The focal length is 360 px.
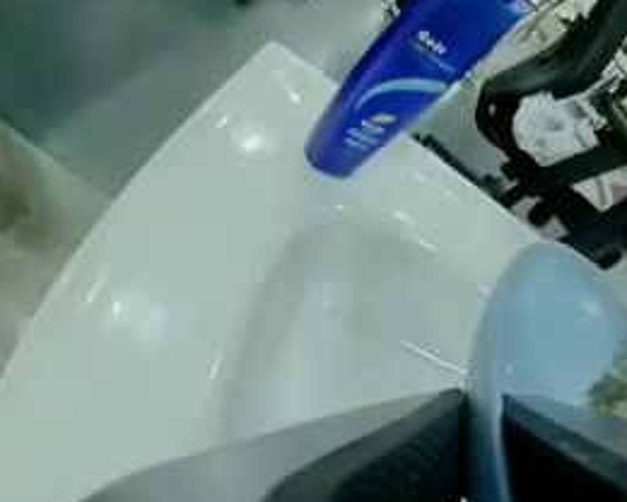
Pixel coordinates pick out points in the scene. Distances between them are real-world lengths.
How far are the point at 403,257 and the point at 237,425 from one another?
0.171 metres

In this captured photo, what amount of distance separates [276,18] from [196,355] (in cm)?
126.2

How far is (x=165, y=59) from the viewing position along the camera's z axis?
87.2cm

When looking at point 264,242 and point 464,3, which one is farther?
point 264,242

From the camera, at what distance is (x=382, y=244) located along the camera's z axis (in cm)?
27.9

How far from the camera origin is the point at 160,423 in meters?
0.166

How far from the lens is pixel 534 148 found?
60.6 centimetres

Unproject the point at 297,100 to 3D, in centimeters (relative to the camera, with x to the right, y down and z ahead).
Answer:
(-1.7, -11.8, 28.5)

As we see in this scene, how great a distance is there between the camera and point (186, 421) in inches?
6.77

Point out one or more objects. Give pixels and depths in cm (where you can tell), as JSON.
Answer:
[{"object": "pale blue plate", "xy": [536, 334]}, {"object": "blue bottle", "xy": [403, 68], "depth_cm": 18.7}]

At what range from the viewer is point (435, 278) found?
0.970 feet

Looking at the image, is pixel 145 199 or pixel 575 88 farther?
pixel 575 88

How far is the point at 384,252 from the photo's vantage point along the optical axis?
27.8cm

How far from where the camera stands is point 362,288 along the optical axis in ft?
0.856

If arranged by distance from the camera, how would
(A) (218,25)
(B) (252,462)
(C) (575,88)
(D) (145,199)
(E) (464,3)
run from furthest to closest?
(A) (218,25), (C) (575,88), (D) (145,199), (E) (464,3), (B) (252,462)

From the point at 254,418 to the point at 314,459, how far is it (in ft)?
0.414

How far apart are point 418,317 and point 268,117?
18.9 centimetres

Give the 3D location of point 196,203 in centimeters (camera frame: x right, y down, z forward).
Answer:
(-6.7, -2.6, 21.9)
